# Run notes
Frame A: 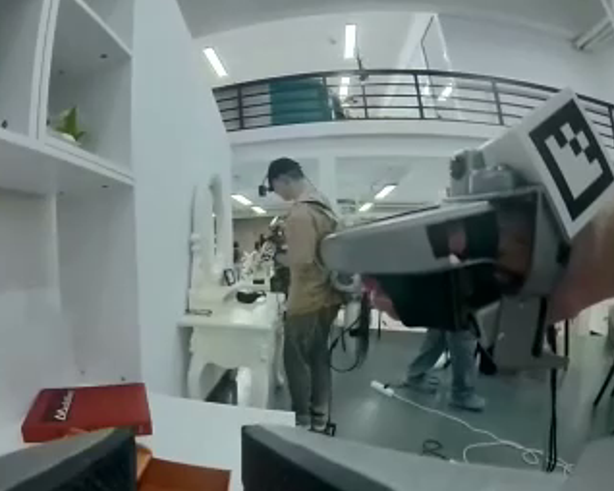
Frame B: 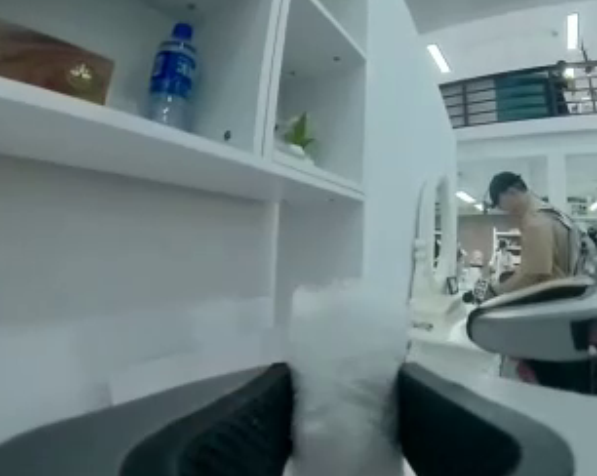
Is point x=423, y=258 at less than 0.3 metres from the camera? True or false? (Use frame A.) True
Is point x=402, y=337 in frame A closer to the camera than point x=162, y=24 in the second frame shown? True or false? False
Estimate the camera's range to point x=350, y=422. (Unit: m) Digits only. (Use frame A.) 1.8
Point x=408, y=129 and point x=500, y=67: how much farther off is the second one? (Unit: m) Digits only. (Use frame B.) 2.1
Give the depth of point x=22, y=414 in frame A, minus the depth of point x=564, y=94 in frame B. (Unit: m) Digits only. -2.5
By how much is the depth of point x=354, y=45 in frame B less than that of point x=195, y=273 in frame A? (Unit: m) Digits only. 0.9
